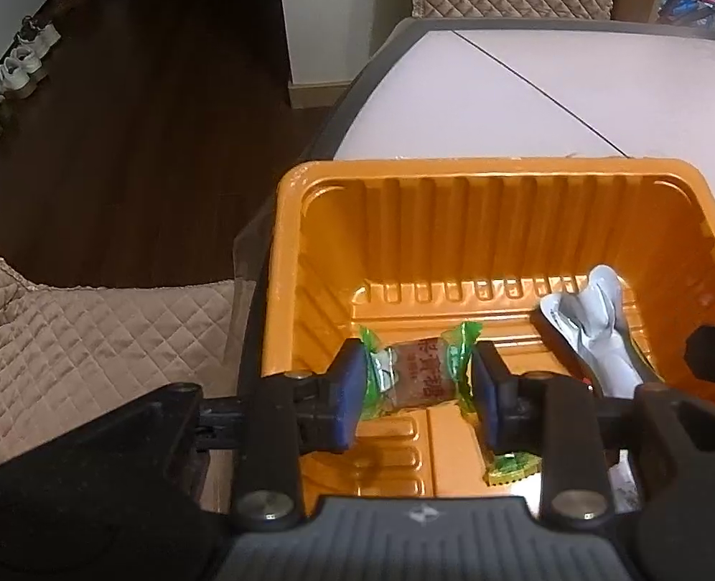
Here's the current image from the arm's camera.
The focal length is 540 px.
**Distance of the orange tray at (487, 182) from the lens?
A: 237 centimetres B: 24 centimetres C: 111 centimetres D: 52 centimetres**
B

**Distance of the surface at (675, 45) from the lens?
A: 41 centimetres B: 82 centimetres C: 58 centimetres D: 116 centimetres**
A

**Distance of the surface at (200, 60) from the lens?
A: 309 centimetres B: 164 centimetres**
B

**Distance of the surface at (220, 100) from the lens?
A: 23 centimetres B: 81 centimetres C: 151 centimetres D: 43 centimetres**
C

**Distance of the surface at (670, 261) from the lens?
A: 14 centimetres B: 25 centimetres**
B

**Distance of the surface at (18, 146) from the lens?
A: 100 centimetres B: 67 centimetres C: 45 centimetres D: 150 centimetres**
D

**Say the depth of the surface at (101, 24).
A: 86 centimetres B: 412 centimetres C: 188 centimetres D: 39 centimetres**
C

